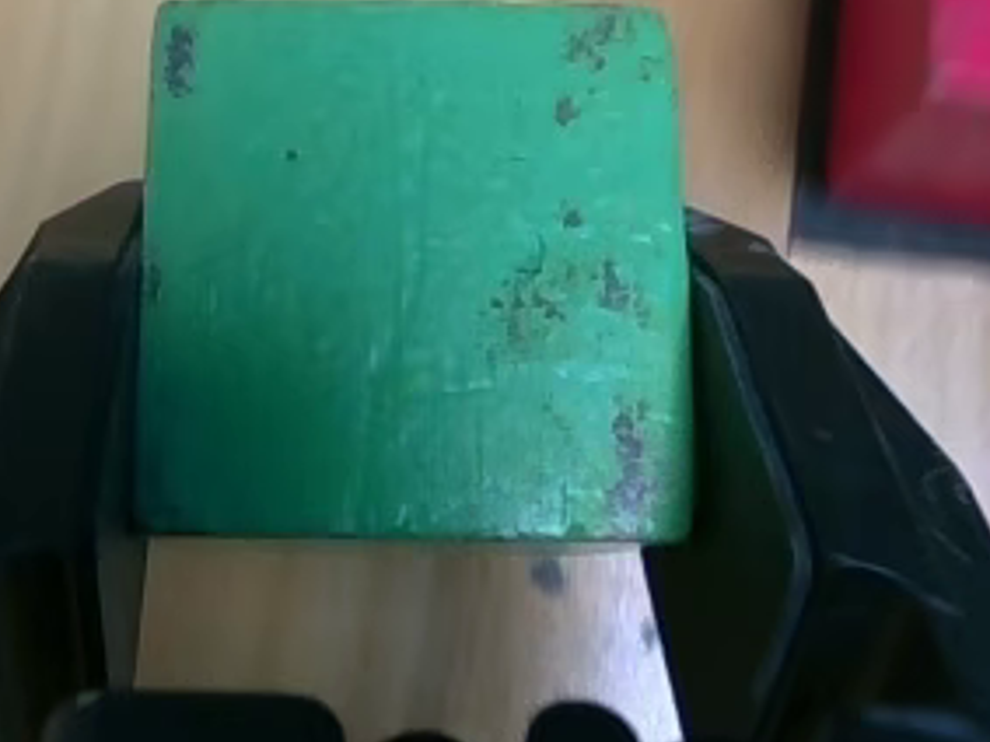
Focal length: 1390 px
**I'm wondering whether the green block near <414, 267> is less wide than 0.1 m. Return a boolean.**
True

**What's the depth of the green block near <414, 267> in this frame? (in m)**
I'd estimate 0.100 m.

